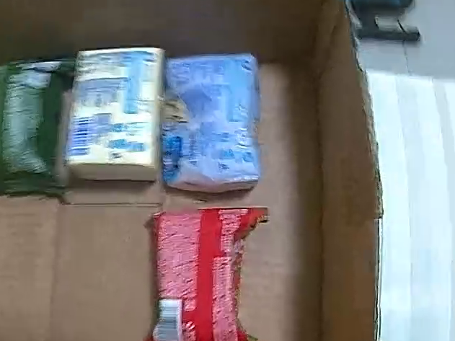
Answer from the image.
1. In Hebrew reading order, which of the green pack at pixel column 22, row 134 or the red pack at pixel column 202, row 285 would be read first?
the red pack
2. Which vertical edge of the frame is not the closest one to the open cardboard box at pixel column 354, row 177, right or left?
left
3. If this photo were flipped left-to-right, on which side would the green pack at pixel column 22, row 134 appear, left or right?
right
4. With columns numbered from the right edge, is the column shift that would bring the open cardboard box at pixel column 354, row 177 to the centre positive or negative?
positive
